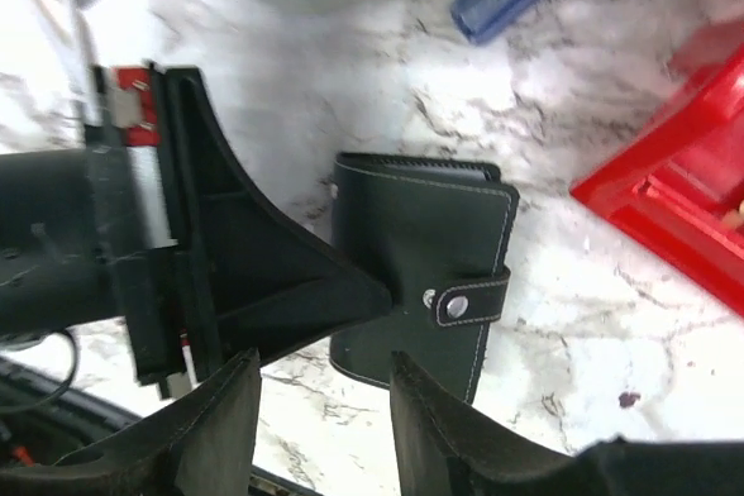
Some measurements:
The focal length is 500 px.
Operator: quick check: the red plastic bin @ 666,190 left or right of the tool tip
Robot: Right
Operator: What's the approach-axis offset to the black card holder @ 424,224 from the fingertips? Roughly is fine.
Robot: 7 centimetres
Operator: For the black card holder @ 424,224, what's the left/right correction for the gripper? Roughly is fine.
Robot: Right 4 centimetres
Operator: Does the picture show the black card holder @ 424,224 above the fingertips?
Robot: Yes
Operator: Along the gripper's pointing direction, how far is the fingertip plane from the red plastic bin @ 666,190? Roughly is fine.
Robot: 4 centimetres
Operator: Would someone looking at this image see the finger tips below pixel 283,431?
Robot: No
